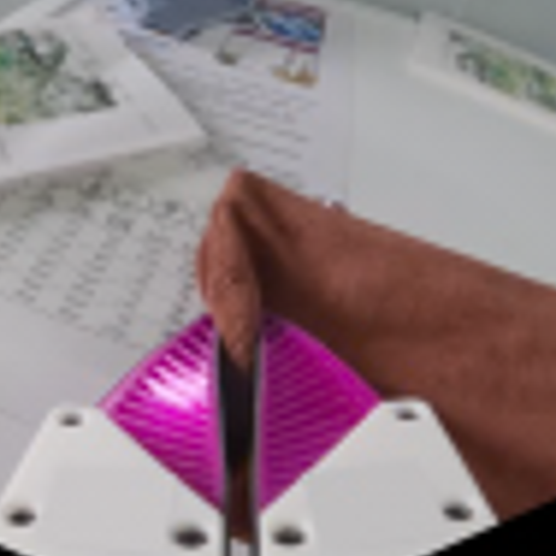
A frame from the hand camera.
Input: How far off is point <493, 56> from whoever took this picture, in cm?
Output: 48.2 centimetres.
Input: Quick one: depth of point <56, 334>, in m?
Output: 0.186 metres.
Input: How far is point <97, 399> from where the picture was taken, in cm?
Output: 17.5 centimetres.
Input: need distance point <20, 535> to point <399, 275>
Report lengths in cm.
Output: 18.3 centimetres.
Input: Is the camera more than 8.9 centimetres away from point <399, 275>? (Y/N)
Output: Y.
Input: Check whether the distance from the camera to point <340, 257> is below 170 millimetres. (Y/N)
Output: N.
